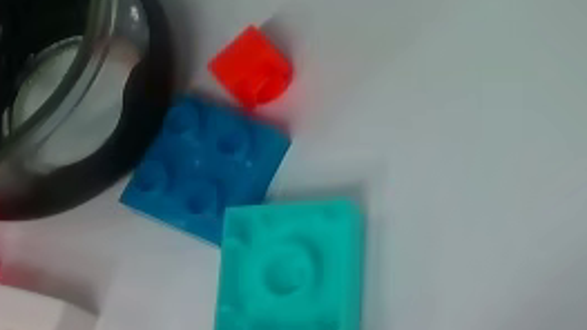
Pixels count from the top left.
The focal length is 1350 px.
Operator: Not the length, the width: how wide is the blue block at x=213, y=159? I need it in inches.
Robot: 1.3
